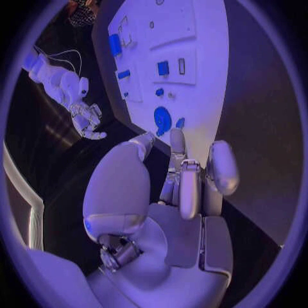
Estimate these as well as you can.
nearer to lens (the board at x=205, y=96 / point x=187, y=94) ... The board at x=205, y=96.
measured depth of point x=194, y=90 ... 0.139 metres.
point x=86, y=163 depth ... 0.887 metres.
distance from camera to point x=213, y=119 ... 0.142 metres.
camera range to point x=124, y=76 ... 0.217 metres.
